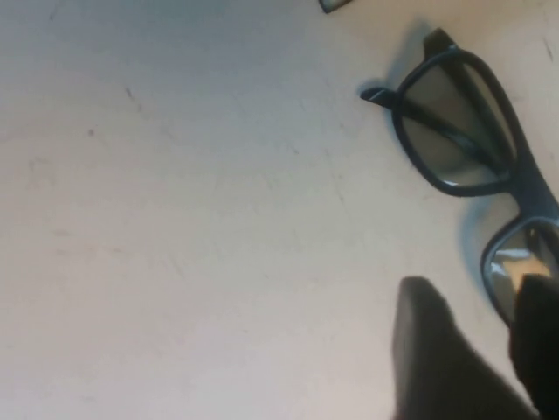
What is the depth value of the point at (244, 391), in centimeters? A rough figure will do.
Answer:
It's 24cm away.
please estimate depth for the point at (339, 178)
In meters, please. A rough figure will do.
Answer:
About 0.24m.
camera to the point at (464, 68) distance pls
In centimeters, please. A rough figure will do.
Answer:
The camera is 22cm from the point at (464, 68).
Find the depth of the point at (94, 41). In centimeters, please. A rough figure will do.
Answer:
About 23cm.
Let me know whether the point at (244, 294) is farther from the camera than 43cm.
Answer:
nope
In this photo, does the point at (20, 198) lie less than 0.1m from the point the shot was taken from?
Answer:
nope
